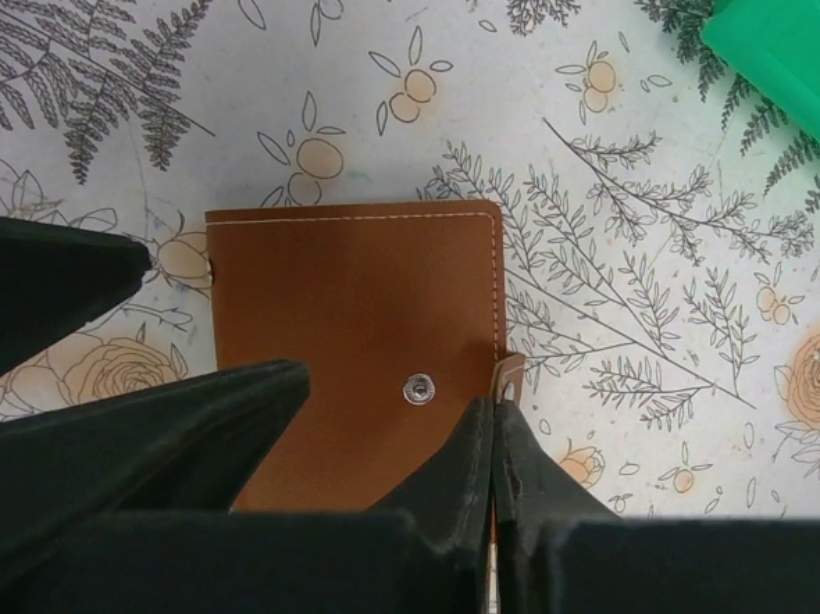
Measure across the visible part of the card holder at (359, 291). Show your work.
Real size ≈ 7.7 cm
Edges: (219, 362), (505, 350)
Size in pixels = √((505 - 219)² + (362 - 350)²) = 286 px
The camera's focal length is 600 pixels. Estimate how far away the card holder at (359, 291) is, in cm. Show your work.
Depth = focal length · real size / size in pixels = 600 · 7.7 / 286 = 16.2 cm
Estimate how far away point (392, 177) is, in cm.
17.8
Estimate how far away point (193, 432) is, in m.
0.087
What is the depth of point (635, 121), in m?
0.202
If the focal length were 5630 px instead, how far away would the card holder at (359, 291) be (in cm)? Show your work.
Depth = focal length · real size / size in pixels = 5630 · 7.7 / 286 = 151.6 cm
